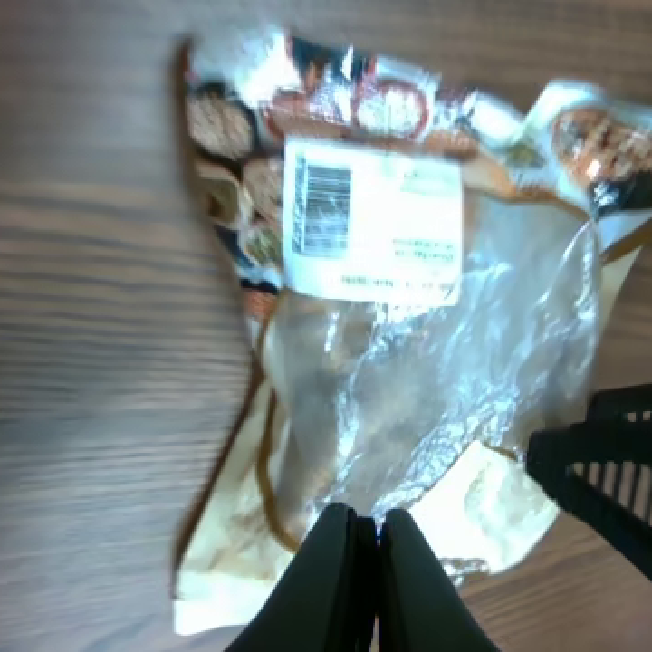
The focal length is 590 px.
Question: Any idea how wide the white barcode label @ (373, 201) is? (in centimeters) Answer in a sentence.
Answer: The estimated width of the white barcode label @ (373, 201) is 4.8 centimeters.

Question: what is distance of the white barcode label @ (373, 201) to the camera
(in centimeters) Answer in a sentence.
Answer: From where the picture was taken, the white barcode label @ (373, 201) is about 15.6 centimeters away.

